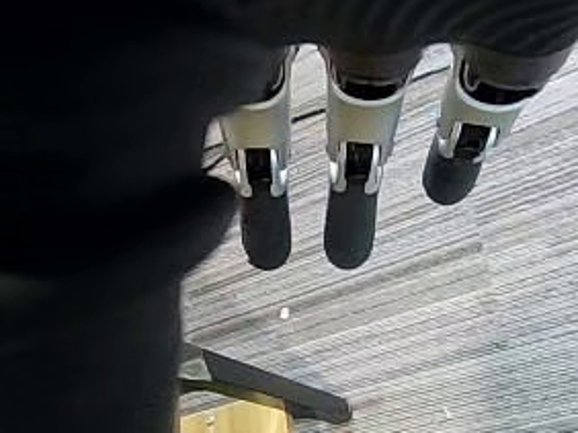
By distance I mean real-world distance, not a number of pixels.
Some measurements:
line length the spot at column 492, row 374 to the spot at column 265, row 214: 481 millimetres.
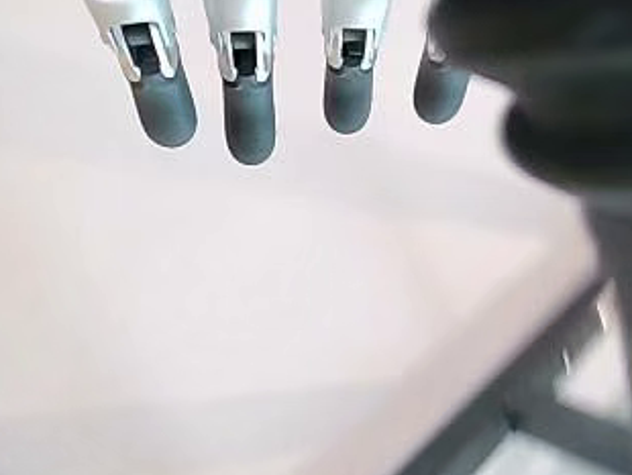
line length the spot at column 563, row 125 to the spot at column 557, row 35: 10 millimetres.
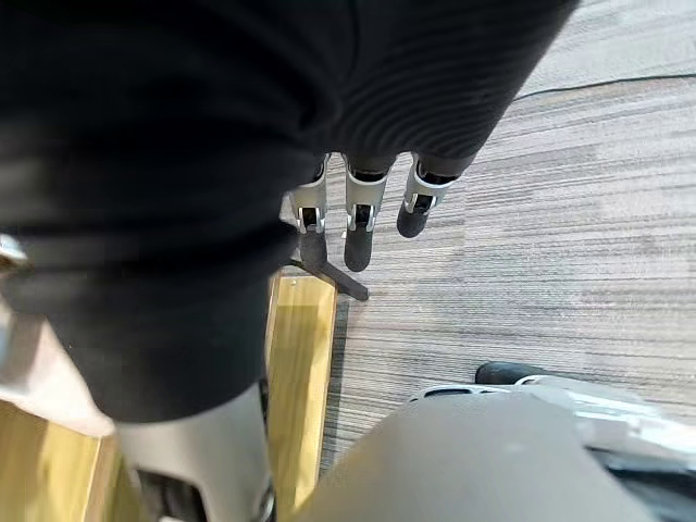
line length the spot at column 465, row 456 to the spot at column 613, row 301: 516 millimetres.
